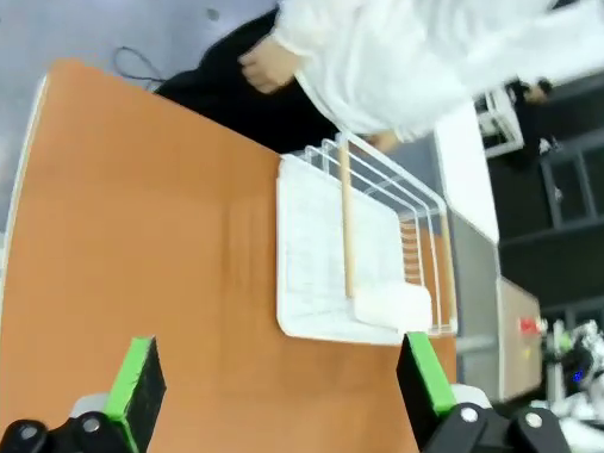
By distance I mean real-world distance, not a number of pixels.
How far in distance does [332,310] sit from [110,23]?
148.0cm

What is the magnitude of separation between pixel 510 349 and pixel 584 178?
3467 millimetres

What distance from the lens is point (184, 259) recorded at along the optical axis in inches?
21.77

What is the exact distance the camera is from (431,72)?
789 mm

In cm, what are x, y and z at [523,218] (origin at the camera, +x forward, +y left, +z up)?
(479.2, -269.7, 9.3)

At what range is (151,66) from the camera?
1.639m

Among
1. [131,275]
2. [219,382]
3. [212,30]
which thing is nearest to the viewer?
[131,275]

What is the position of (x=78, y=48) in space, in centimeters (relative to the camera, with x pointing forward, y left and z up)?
(137.1, 82.9, 67.1)

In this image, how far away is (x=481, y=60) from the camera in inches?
30.16

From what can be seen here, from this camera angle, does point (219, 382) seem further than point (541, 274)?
No

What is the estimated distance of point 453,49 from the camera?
29.38 inches

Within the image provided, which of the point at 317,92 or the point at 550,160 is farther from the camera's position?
the point at 550,160

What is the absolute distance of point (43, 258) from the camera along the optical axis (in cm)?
40.3

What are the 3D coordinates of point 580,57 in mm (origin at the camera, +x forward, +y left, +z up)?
(4486, -3644, 2157)

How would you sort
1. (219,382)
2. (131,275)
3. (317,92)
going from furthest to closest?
(317,92), (219,382), (131,275)

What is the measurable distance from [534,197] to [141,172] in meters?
5.200

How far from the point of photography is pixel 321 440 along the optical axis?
0.680 meters

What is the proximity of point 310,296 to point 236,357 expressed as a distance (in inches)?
7.64

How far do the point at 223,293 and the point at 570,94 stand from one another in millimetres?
5612

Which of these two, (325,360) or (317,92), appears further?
(317,92)

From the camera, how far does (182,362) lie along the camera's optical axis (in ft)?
1.677

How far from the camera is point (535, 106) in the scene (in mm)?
4880

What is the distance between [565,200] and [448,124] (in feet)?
12.919
